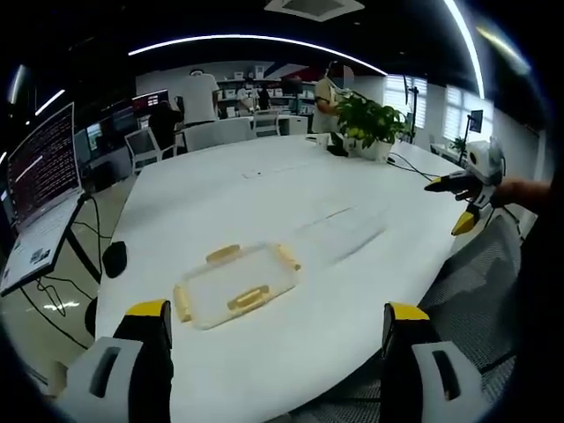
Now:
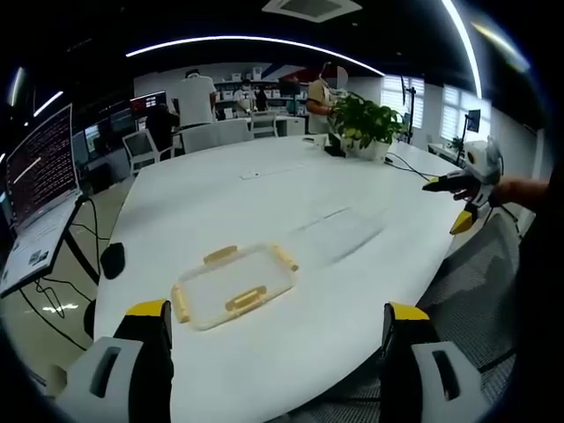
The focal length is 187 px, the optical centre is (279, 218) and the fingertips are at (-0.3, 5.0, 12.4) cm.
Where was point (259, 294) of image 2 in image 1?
[262, 293]
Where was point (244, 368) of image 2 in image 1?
[243, 367]
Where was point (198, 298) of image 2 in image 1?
[200, 297]
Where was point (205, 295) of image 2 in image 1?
[206, 295]
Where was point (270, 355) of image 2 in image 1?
[267, 355]
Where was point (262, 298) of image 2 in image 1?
[264, 297]
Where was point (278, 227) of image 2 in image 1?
[278, 227]
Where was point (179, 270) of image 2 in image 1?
[181, 269]
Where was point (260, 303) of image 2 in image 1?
[263, 302]
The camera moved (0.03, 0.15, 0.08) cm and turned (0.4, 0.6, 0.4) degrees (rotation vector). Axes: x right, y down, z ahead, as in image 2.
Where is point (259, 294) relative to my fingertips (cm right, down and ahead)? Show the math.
In image 1: (262, 293)
Lens distortion: small
Without the rotation = (262, 293) rotated by (-0.4, -0.6, -0.4) degrees = (261, 295)
Shift in x = 261 - 259 = 2 px, too small to triangulate
Estimated depth: about 23.1 cm
Right of the camera: about -2.6 cm
Down from the camera: about 10.1 cm
Offset = (right, down, depth) - fingertips = (-2.6, 10.1, 23.1) - (-0.3, 5.0, 12.4) = (-2.3, 5.1, 10.7) cm
Between the fingers? no
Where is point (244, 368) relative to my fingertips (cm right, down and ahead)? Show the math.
In image 1: (243, 367)
Lens distortion: too large to triangulate
Estimated depth: about 16.4 cm
Right of the camera: about -4.1 cm
Down from the camera: about 17.7 cm
Offset = (right, down, depth) - fingertips = (-4.1, 17.7, 16.4) - (-0.3, 5.0, 12.4) = (-3.8, 12.7, 4.0) cm
Between the fingers? no
